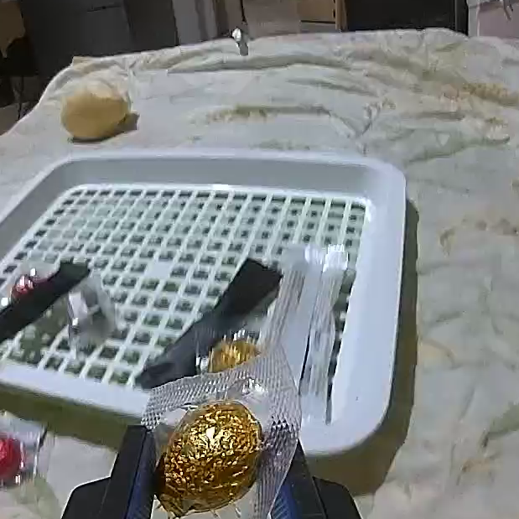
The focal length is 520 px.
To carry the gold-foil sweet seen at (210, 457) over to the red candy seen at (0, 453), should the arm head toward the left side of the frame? Yes.
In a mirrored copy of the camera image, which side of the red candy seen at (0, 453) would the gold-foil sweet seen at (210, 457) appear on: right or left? Left.
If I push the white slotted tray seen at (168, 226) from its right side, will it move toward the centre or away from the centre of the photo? Away from the centre.
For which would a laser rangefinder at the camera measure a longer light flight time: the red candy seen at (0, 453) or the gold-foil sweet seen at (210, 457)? The red candy.
